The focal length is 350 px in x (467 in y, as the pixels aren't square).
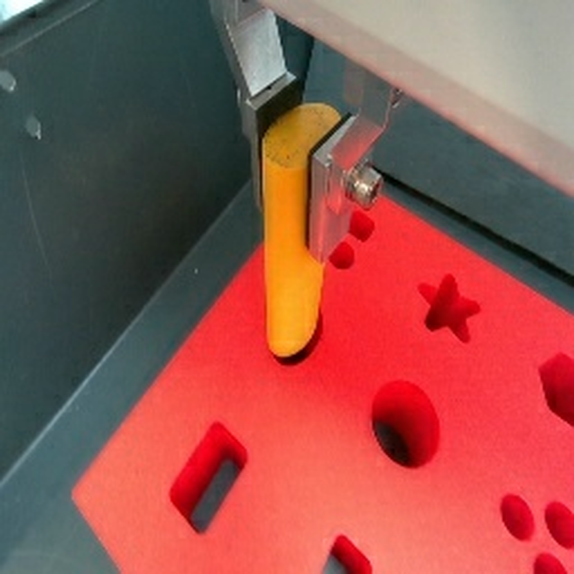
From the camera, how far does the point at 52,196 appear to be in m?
0.20

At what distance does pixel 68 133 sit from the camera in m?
0.20

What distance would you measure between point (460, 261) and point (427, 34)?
0.19 metres

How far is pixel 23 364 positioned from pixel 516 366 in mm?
290

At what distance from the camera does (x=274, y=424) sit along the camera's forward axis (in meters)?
0.18

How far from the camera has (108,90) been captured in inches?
8.51

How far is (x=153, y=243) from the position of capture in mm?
267

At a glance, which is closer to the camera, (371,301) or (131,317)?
(371,301)

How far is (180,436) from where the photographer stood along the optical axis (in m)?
0.18

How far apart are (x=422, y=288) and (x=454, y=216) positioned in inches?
4.89

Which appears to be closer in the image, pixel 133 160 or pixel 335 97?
pixel 133 160

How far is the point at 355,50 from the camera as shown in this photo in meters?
0.08

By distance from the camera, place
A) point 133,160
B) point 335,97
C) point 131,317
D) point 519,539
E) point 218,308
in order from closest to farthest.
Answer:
point 519,539, point 218,308, point 133,160, point 131,317, point 335,97

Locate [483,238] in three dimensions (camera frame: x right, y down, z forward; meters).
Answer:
(0.177, -0.031, 0.304)

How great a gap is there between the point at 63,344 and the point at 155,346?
0.191ft

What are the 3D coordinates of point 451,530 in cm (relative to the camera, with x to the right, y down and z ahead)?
(7.9, 8.4, 15.9)

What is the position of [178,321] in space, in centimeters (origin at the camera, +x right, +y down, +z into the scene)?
(-7.8, 2.0, 26.5)

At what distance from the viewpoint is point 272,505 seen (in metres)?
0.16

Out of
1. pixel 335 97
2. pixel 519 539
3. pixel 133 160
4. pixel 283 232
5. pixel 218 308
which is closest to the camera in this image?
pixel 283 232

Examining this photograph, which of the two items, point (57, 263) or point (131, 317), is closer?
point (57, 263)

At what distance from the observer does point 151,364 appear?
249mm

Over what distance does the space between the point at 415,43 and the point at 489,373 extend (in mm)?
171

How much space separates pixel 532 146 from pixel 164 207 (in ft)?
0.81
